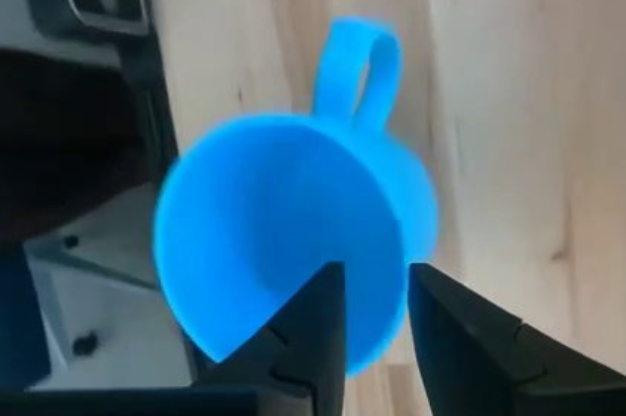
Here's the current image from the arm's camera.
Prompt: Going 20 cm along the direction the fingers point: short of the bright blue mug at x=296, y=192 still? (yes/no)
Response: no

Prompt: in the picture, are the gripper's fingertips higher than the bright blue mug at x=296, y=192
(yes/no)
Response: no

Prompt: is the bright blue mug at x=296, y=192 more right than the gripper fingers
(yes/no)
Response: no

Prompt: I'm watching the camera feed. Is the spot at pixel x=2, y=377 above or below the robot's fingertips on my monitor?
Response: below

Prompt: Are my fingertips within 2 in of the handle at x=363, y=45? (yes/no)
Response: no

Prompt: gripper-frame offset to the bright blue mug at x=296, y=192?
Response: left 3.3 cm; down 2.0 cm; forward 11.9 cm

